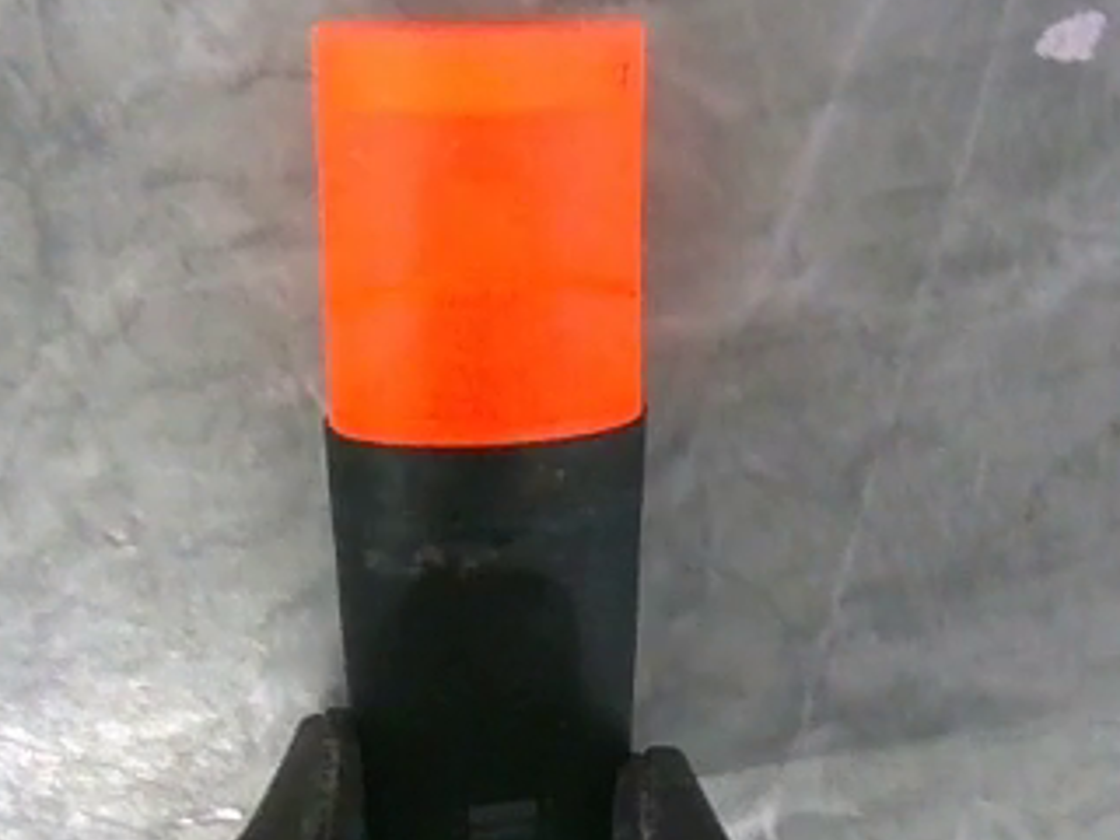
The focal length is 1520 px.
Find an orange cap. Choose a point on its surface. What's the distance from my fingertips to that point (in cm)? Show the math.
Where the fingertips would meet: at (525, 779), depth ≈ 14.9 cm
Orange cap: at (477, 113), depth ≈ 11.2 cm
Forward = object depth - fingertip depth = 11.2 - 14.9 = -3.7 cm
Right of the fingertips ≈ -0.2 cm
Down from the fingertips ≈ -5.4 cm
Total distance = √(forward² + right² + down²) = √((-3.7)² + (-0.2)² + (-5.4)²) = 6.5 cm
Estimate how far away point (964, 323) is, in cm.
14.0
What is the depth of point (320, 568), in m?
0.146
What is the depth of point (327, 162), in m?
0.119
